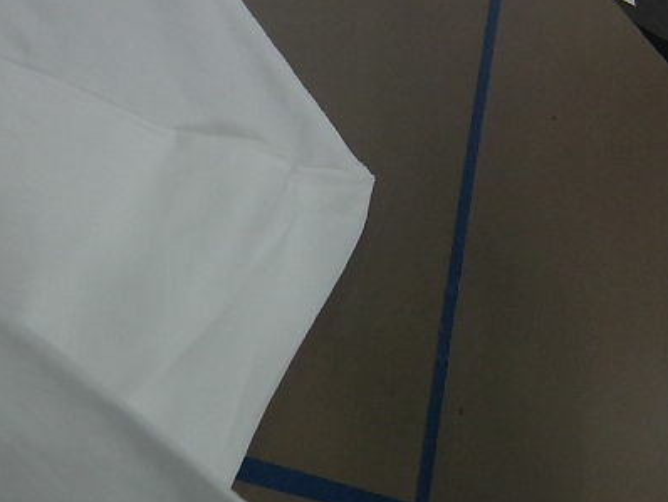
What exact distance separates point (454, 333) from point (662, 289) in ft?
0.865

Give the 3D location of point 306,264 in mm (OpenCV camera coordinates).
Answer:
(-12, 6, 337)

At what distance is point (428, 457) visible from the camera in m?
0.385

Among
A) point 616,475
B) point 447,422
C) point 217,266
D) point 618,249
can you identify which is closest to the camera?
point 217,266

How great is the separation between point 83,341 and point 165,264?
0.045 metres

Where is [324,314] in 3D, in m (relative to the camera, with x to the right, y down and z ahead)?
(-0.004, 0.029, 0.350)

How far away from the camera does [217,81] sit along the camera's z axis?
32.2 cm

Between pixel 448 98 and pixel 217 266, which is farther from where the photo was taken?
pixel 448 98

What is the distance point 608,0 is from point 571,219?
19.5 centimetres

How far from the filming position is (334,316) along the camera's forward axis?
353 millimetres

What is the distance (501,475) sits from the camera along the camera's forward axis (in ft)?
1.393

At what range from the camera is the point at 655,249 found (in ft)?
1.983

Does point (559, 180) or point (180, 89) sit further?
point (559, 180)

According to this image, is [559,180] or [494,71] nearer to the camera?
[494,71]

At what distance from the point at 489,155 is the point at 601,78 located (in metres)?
0.172

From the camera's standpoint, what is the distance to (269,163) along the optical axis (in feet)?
1.094

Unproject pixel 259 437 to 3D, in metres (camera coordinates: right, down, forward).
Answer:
(-0.030, 0.075, 0.312)

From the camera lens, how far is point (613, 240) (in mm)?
557

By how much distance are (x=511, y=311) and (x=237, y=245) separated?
0.663 ft

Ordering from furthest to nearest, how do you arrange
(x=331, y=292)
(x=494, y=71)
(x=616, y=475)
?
(x=616, y=475) > (x=494, y=71) > (x=331, y=292)

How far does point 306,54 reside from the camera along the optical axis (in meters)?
0.364

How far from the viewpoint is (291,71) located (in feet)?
1.156

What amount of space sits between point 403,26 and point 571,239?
0.614 ft
